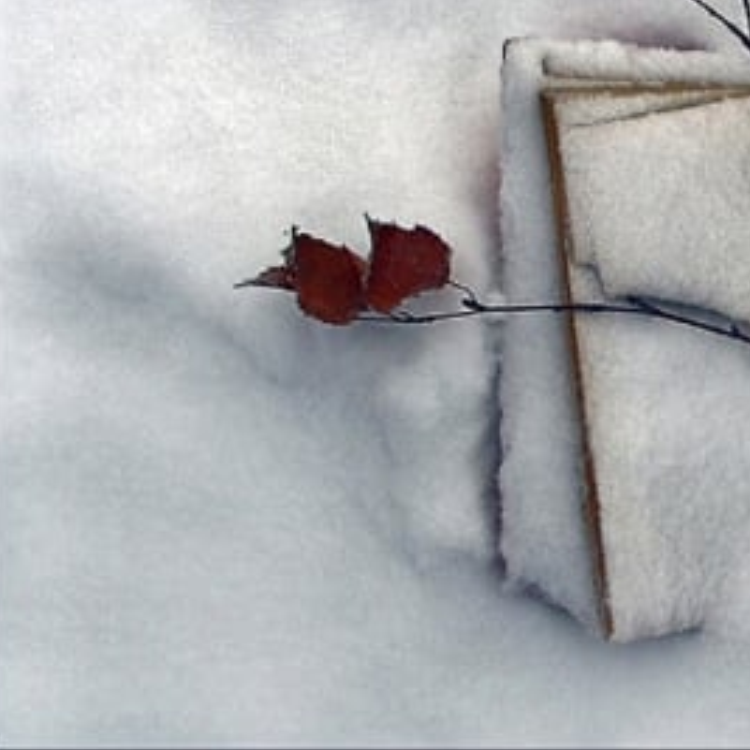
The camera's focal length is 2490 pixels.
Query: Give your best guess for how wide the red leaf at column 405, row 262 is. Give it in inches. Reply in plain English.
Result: 1.3 inches wide.
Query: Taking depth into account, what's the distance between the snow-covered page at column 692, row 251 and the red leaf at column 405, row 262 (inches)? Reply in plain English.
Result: I get 4.1 inches.
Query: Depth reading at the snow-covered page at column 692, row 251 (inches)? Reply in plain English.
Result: Looks like 35.5 inches.
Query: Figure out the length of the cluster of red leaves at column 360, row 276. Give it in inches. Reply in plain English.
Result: Roughly 3.0 inches at its longest.
